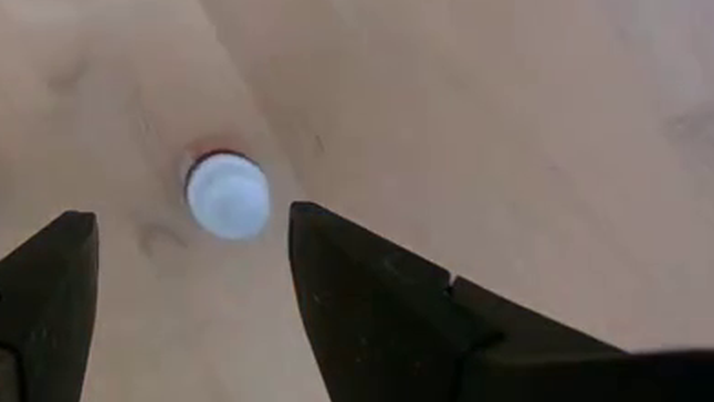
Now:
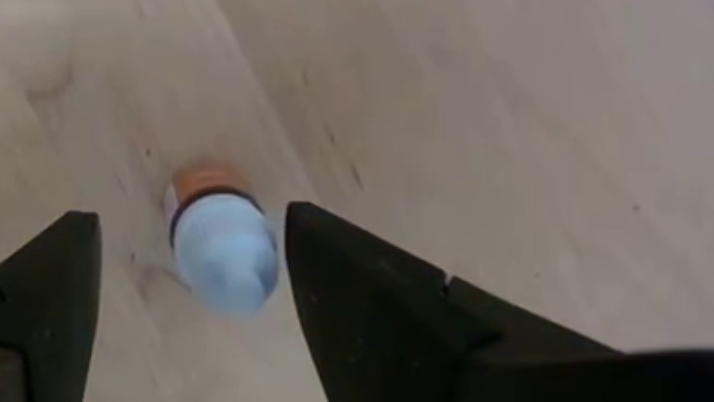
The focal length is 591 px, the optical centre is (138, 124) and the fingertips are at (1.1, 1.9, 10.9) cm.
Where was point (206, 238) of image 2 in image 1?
[214, 184]
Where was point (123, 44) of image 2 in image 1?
[125, 40]
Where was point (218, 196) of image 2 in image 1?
[222, 155]
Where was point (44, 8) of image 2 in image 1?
[61, 11]
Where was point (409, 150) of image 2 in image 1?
[367, 128]
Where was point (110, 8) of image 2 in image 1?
[113, 10]
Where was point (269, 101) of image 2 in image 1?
[248, 88]
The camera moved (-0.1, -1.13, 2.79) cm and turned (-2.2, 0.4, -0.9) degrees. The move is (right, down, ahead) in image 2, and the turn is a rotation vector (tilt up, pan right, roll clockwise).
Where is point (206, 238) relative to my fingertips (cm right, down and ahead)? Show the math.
Same point in image 1: (214, 184)
Lens distortion: small
Corrected for the turn = (214, 184) rotated by (2.2, -0.4, 0.9) degrees = (209, 162)
Disparity in y = 162 − 238 = -76 px
Pixels from centre = 162 − 124 = 38 px
Depth = (focal length × move down − pixels from centre × move ahead) ÷ disparity = (591 × (-1.13) − 38 × 2.79) ÷ (-76) = (-667.83 − 106.02) ÷ (-76) = -773.85 ÷ (-76) = 10.2 cm
Right of the camera = (x − centre x) × depth ÷ focal length = (206 − 138) × 10.2 ÷ 591 = 1.2 cm
Down from the camera = (y − centre y) × depth ÷ focal length = (238 − 124) × 10.2 ÷ 591 = 2.0 cm
Offset = (right, down, depth) − fingertips = (1.2, 2.0, 10.2) − (1.1, 1.9, 10.9) = (0.1, 0.1, -0.7) cm
If I closed now, would that point be between the fingertips? yes
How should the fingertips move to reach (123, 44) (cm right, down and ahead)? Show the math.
Same point in image 1: (125, 40)
Lens distortion: small
Corrected for the turn = (125, 40) rotated by (2.2, -0.4, 0.9) degrees = (122, 16)
Disparity in y = 16 − 44 = -28 px
Pixels from centre = 16 − 124 = -108 px
Depth = (focal length × move down − pixels from centre × move ahead) ÷ disparity = (591 × (-1.13) − (-108) × 2.79) ÷ (-28) = (-667.83 − (-301.32)) ÷ (-28) = -366.51 ÷ (-28) = 13.1 cm
Right of the camera = (x − centre x) × depth ÷ focal length = (123 − 138) × 13.1 ÷ 591 = -0.3 cm
Down from the camera = (y − centre y) × depth ÷ focal length = (44 − 124) × 13.1 ÷ 591 = -1.8 cm
Offset = (right, down, depth) − fingertips = (-0.3, -1.8, 13.1) − (1.1, 1.9, 10.9) = (-1.4, -3.7, 2.2) cm
If I closed now, would that point be between the fingertips? no
